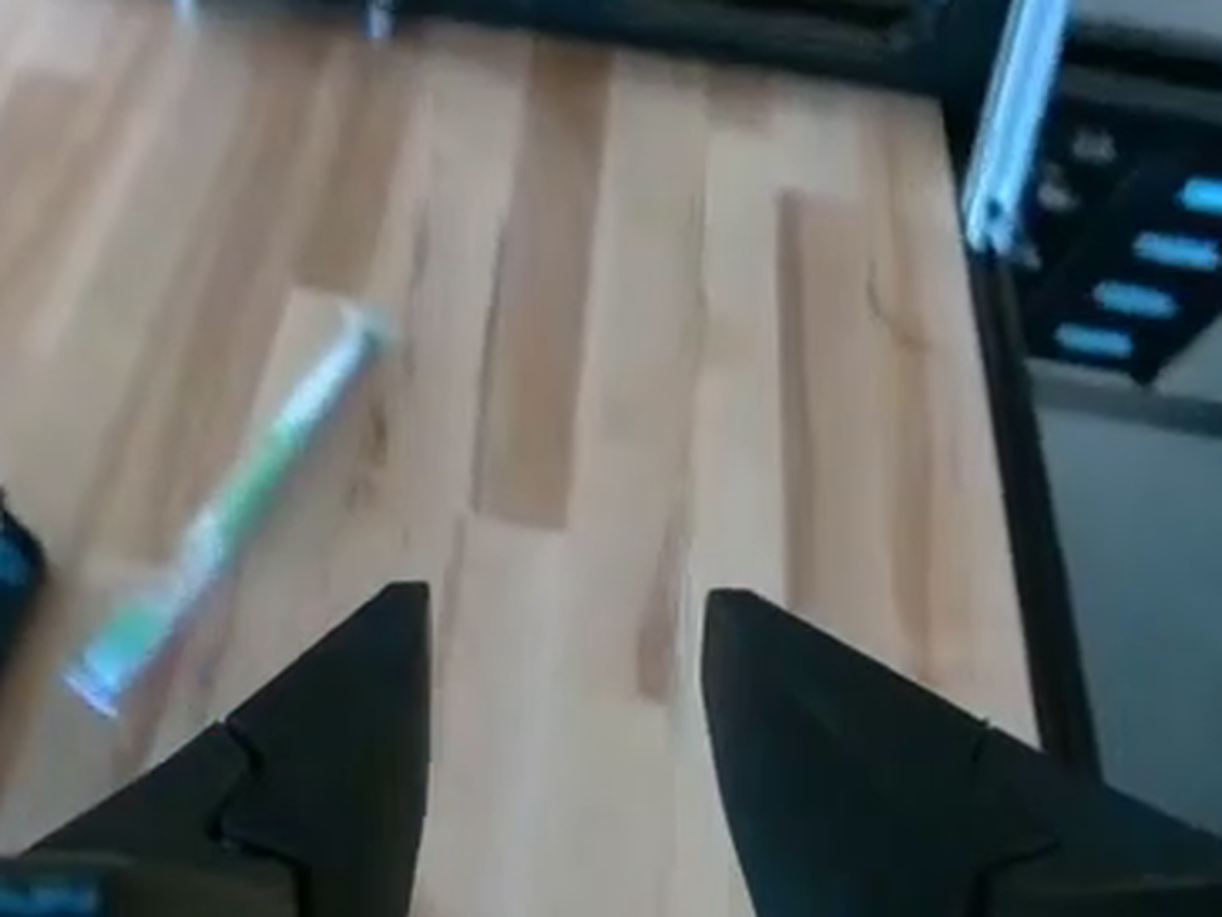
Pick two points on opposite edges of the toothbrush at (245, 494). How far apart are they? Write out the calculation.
Real size ≈ 19.2 cm
Endpoints: (87, 696), (377, 326)
Size in the image = √((377 − 87)² + (696 − 326)²) = 470 px
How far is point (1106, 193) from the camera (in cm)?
62.0
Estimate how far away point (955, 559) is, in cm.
43.7
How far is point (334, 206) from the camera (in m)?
0.512
